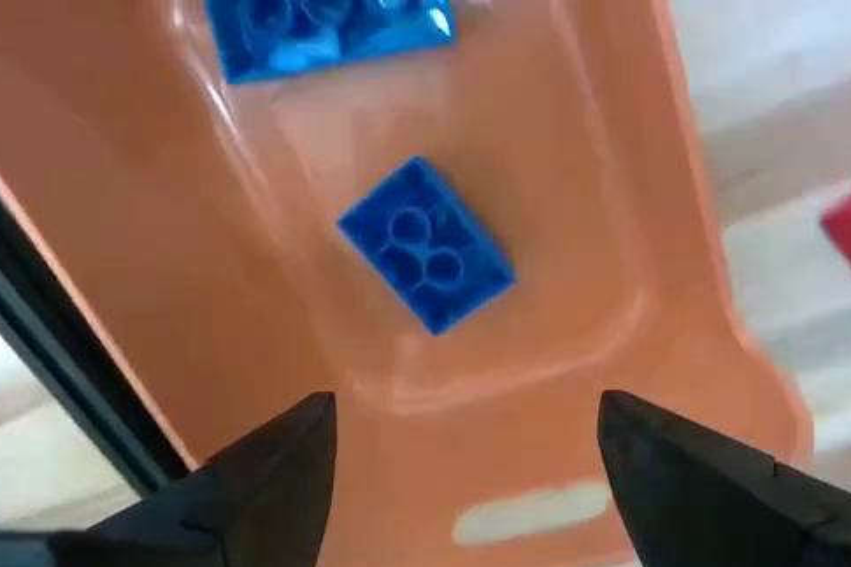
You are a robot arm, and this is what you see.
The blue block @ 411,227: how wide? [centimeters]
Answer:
~3.3 centimeters
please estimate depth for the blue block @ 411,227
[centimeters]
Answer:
~17.6 centimeters
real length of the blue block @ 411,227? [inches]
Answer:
~2.0 inches
